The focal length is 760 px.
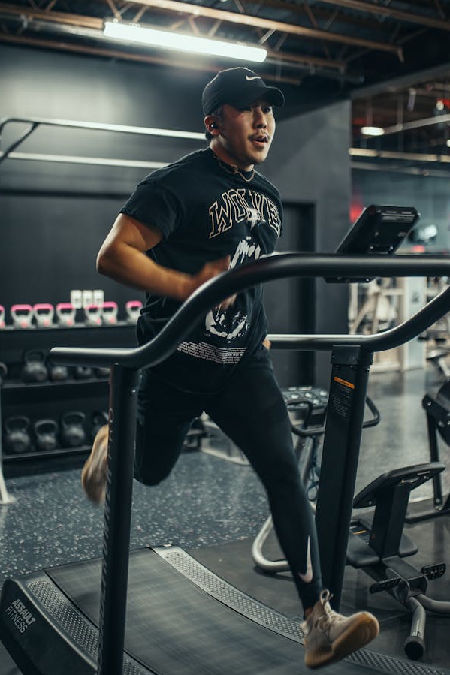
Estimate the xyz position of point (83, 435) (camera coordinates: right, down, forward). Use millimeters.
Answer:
(-1017, 703, 5496)

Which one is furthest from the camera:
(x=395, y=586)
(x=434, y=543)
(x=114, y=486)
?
(x=434, y=543)

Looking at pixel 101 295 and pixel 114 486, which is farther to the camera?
pixel 101 295

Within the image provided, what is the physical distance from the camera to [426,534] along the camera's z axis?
3763 mm

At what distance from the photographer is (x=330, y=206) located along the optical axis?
300 inches

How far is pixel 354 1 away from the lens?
5631 mm

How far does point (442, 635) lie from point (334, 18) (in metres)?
5.24

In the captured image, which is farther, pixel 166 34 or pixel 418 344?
pixel 418 344

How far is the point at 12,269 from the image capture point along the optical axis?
5.88 m

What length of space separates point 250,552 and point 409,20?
15.0ft

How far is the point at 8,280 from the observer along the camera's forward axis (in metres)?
5.87

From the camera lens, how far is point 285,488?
1.97m

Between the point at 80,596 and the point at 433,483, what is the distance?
2.22 m

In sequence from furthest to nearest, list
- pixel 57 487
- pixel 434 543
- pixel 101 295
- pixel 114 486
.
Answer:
pixel 101 295
pixel 57 487
pixel 434 543
pixel 114 486

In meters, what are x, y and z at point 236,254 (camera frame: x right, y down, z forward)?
(0.03, -0.22, 2.05)

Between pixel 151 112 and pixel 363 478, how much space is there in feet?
11.9

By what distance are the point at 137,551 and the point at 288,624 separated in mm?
743

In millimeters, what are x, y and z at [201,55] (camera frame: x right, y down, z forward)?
(-204, -2480, 6683)

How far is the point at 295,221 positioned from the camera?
7600 millimetres

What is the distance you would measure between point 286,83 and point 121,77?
1.89 metres

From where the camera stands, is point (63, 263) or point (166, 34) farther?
point (63, 263)

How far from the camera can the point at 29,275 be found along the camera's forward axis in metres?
5.95

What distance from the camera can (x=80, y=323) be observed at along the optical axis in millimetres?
5739
